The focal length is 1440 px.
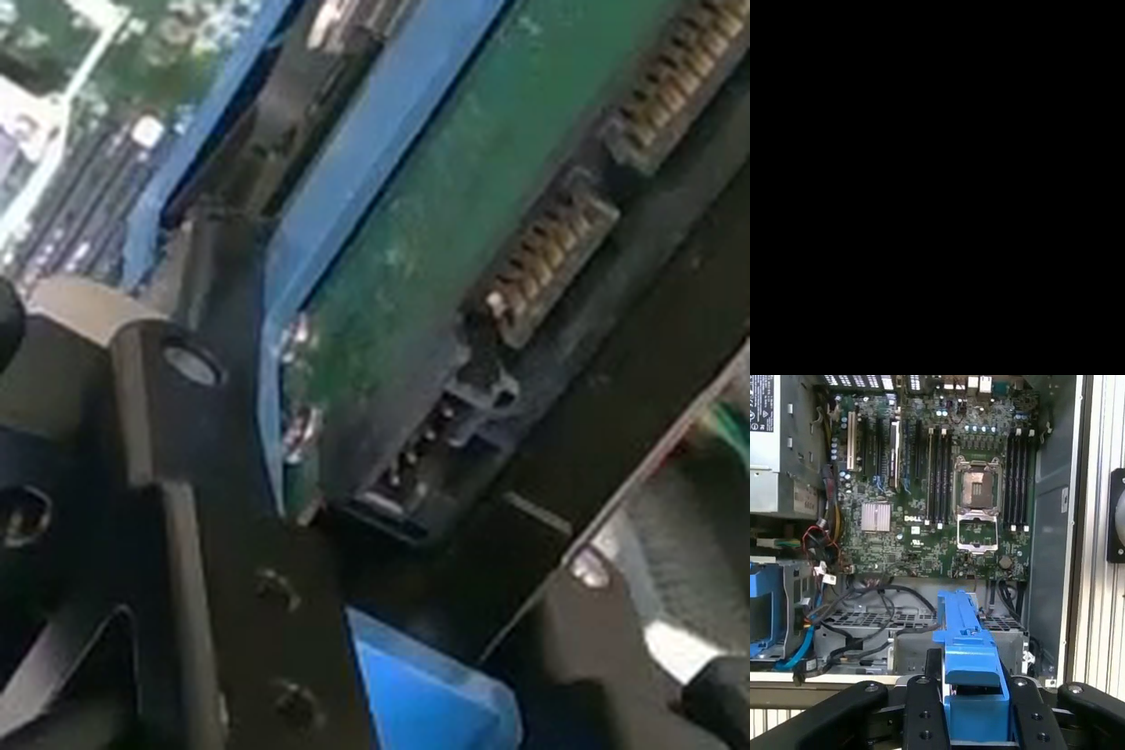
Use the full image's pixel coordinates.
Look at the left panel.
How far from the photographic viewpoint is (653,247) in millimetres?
110

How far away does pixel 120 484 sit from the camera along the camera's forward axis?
0.099 meters

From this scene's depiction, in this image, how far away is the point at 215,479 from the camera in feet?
0.326

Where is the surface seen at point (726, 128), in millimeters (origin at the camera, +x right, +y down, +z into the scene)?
(25, -18, 106)

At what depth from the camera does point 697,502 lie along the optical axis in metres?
0.525

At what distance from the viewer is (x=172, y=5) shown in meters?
0.481

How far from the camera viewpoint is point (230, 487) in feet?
0.326

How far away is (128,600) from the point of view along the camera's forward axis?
93mm

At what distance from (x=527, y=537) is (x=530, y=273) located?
0.071 ft

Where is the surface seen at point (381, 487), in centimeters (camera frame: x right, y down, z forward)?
(0.0, 0.9, 11.9)

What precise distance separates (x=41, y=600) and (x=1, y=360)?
0.018 m

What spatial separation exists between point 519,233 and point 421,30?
36mm

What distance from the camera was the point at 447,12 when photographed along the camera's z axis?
0.136 meters

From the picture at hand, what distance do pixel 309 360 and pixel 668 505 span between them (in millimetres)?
391

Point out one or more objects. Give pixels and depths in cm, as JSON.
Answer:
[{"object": "disk", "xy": [646, 70], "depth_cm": 10.8}]
